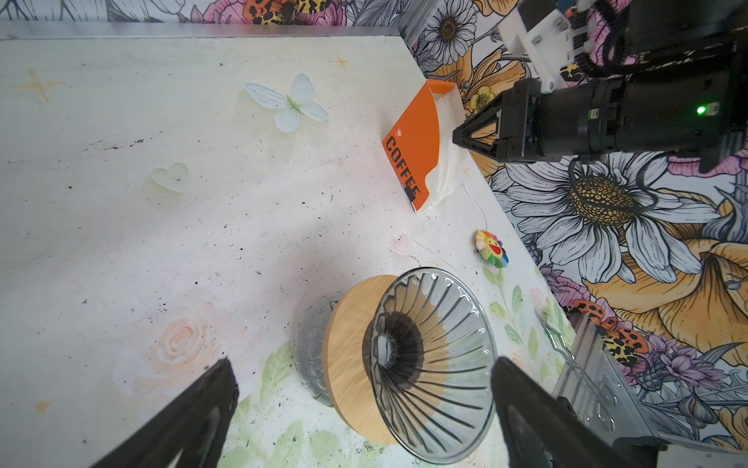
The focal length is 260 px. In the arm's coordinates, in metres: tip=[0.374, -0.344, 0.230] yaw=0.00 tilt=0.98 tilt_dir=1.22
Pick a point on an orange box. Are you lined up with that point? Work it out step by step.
Orange box: at (413, 162)
Spot straight below the gripper: (267, 362)
Offset right in the picture ~ 0.169 m
Offset up in the picture ~ 0.251 m
Picture right, in the arm's axes = (cos(yaw), sin(yaw)) = (cos(0.00), sin(0.00)) = (1.000, 0.000)
Picture up, in the arm's axes = (-sin(yaw), cos(yaw)) = (0.000, 1.000)
Move = offset right * picture right + offset up * picture up = 0.169 * (1.000, 0.000) + 0.251 * (0.000, 1.000) = (0.169, 0.251) m
Goal = tip + move = (0.374, -0.344) + (0.169, 0.251) = (0.543, -0.093) m
Length of the move = sqrt(0.169**2 + 0.251**2) = 0.303 m
Lined up (within 0.02 m)? 0.303 >= 0.02, so no
